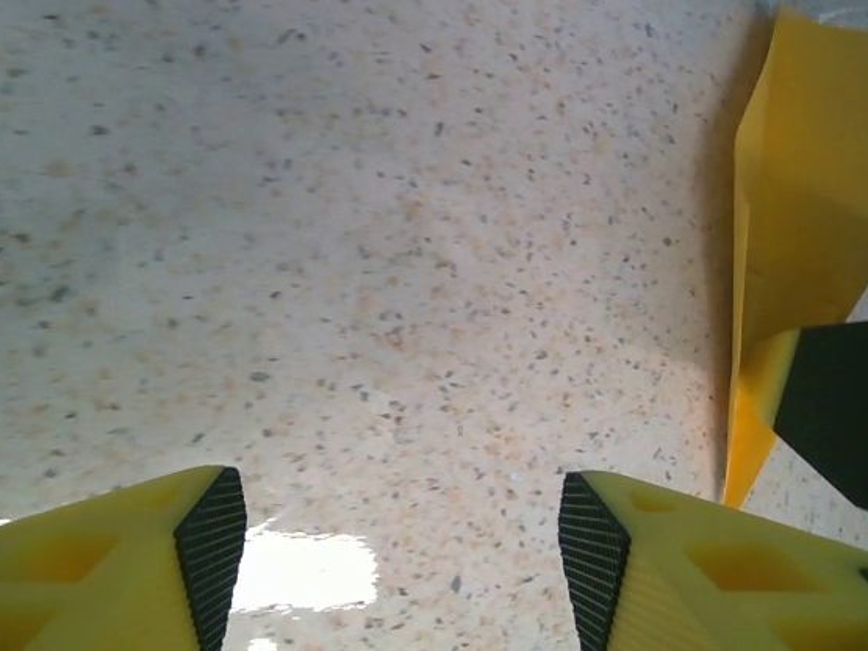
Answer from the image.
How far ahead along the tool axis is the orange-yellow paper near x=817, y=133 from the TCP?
0.175 meters

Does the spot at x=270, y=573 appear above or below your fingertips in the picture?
below

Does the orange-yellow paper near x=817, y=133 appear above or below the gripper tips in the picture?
above

